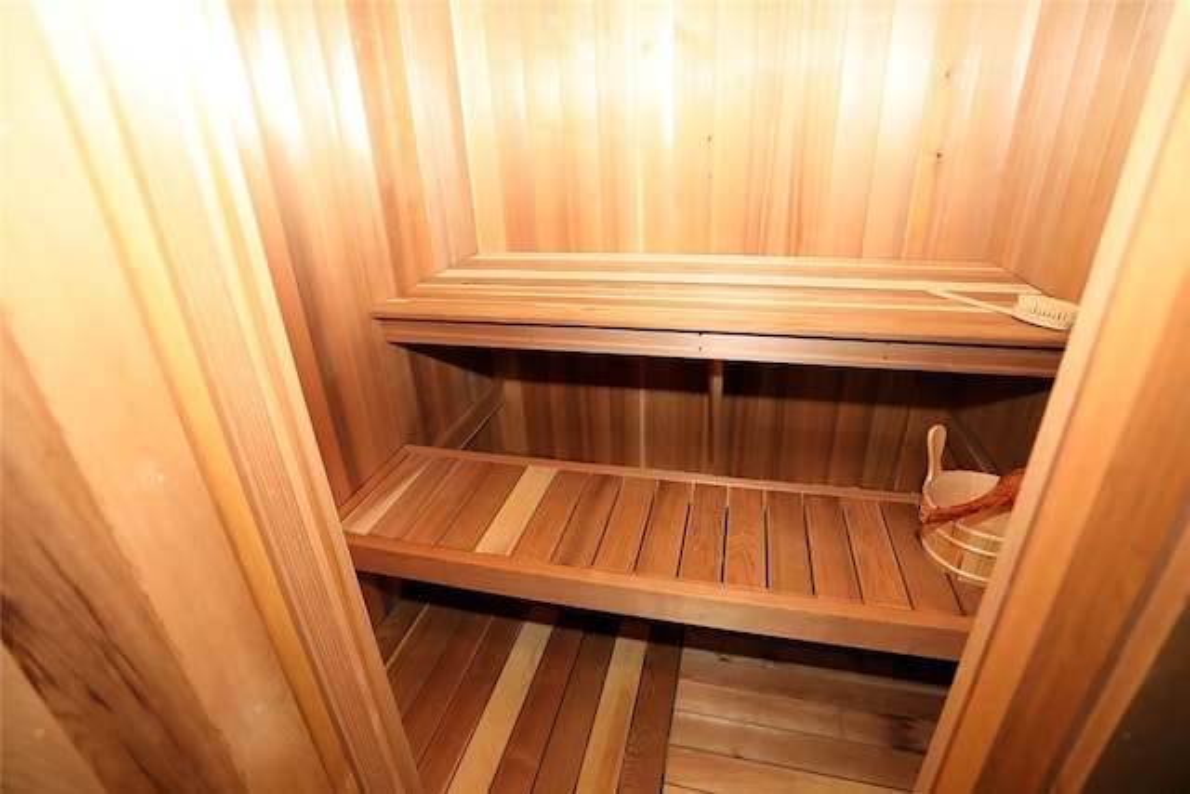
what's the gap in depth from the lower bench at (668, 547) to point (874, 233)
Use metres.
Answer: 0.26
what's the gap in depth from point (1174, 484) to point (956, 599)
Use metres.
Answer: 0.61
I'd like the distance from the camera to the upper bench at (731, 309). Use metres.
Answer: 1.38
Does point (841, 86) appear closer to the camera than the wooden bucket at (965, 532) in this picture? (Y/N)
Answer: N.
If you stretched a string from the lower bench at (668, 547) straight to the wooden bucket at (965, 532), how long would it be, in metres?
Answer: 0.58
